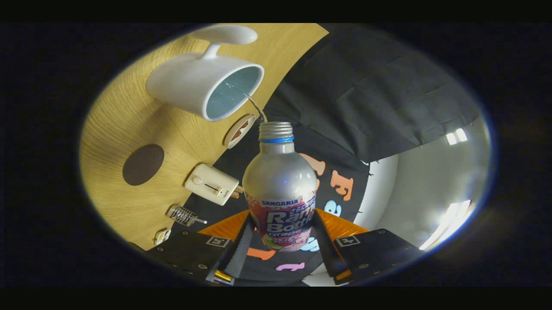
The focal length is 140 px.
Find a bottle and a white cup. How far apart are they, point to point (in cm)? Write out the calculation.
Bottle: at (278, 183), depth: about 9.6 cm
White cup: at (188, 81), depth: about 6.8 cm
Offset across the image: about 10.4 cm
Depth offset = 9.6 - 6.8 = 2.8 cm
Distance = sqrt(offset across the image^2 + depth offset^2) = sqrt(10.4^2 + 2.8^2) = 10.8 cm
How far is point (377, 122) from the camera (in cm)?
73.1
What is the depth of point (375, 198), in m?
1.584
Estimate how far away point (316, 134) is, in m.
0.986
